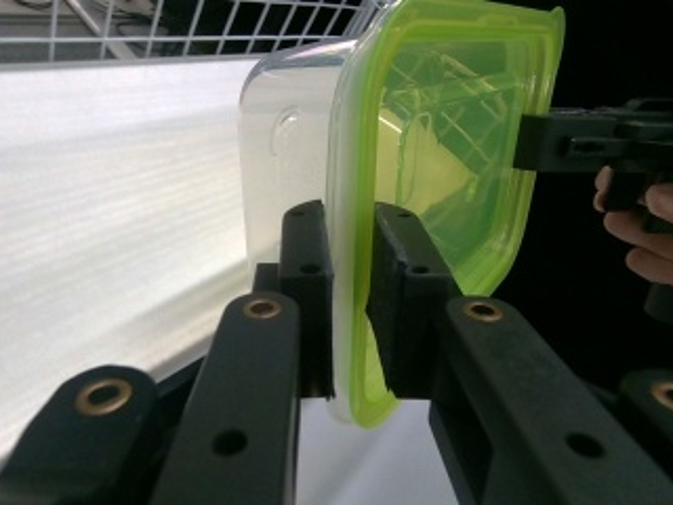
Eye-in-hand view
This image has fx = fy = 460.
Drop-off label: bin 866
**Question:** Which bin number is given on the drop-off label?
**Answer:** The drop-off label gives bin 866.

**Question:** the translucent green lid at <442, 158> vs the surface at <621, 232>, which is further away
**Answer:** the surface at <621, 232>

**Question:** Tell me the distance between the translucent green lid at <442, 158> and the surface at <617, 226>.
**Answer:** 0.121 metres

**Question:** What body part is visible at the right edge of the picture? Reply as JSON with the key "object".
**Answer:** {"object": "fingers of a hand"}

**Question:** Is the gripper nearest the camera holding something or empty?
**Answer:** Holding something

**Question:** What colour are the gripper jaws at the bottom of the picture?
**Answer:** Black

